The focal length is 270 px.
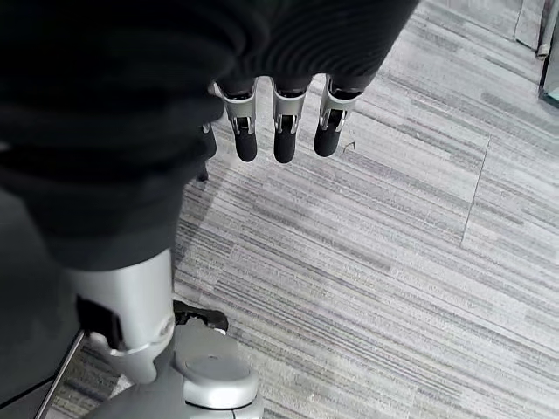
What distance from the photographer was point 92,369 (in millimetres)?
495

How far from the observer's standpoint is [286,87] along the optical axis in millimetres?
136

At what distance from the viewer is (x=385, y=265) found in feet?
1.849

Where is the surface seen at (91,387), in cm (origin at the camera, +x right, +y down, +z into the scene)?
(-31.1, 29.5, 49.0)

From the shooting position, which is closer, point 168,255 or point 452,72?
point 168,255

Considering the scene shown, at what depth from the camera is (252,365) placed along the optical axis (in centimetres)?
51.0

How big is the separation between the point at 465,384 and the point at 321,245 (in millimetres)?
380

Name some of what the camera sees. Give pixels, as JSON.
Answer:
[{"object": "striped floor", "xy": [394, 261]}]

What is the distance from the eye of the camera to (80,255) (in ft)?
0.198

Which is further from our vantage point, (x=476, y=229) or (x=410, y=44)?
(x=410, y=44)

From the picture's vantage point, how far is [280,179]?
0.589m

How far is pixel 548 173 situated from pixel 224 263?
0.767m

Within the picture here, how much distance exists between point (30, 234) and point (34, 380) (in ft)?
0.514

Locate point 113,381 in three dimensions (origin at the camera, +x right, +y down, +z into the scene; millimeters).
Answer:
(-273, 285, 493)

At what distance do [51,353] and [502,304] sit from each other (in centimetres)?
75.4

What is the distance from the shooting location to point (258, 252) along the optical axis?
552 mm

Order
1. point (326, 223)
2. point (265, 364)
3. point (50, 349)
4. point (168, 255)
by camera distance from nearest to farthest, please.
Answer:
point (168, 255)
point (50, 349)
point (265, 364)
point (326, 223)

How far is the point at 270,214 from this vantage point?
0.571 m
